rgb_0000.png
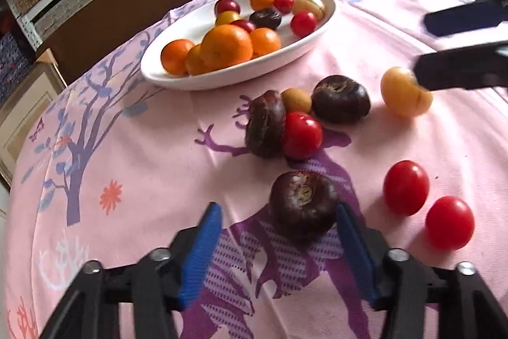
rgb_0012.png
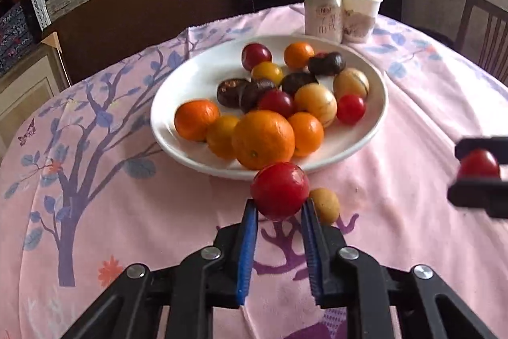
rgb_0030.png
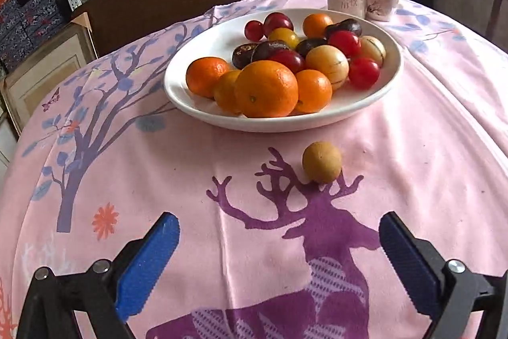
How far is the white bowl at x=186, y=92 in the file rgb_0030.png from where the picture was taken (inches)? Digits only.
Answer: 9.0
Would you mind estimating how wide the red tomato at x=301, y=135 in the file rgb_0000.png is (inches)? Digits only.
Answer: 1.0
